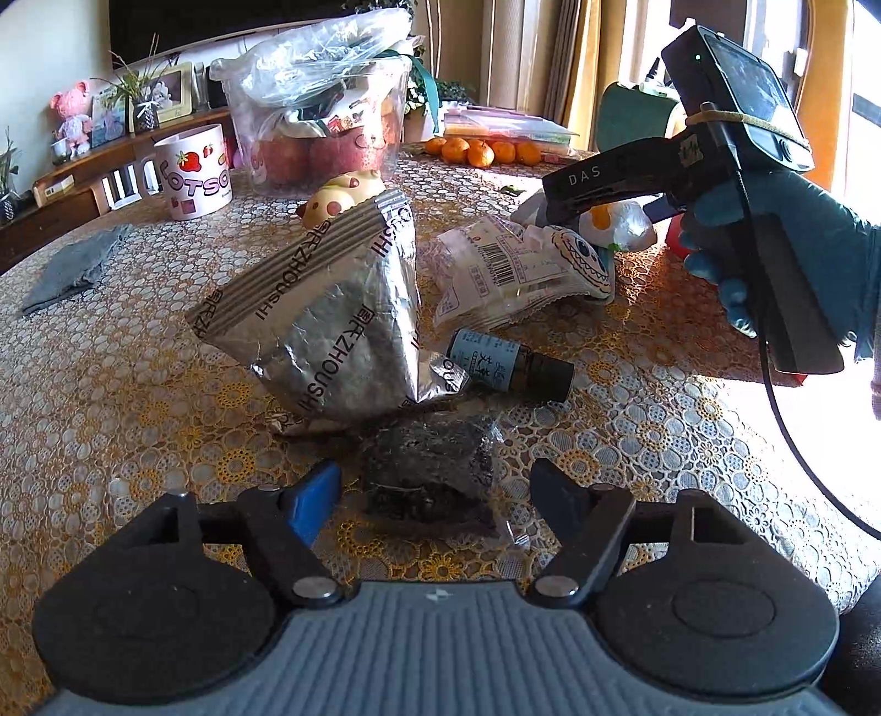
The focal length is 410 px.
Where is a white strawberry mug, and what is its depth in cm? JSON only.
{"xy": [191, 172], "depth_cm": 34.4}
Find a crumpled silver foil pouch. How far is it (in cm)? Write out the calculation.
Location: (330, 309)
Edge pixels: (292, 244), (353, 422)
Apparent size = sqrt((353 - 292)**2 + (422 - 244)**2) = 188 px
Real size ~ 7.3 cm
Depth = focal length * real size / apparent size = 410 * 7.3 / 188 = 15.9 cm
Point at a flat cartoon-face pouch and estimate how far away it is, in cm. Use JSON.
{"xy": [583, 259], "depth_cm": 22.2}
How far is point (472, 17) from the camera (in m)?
1.333
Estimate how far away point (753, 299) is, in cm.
15.9
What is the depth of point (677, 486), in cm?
16.3
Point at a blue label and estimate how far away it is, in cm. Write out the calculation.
Location: (509, 361)
Edge pixels: (450, 349), (513, 368)
Apparent size = sqrt((513 - 450)**2 + (368 - 349)**2) = 66 px
Real size ~ 3.1 cm
Depth = focal length * real size / apparent size = 410 * 3.1 / 66 = 19.3 cm
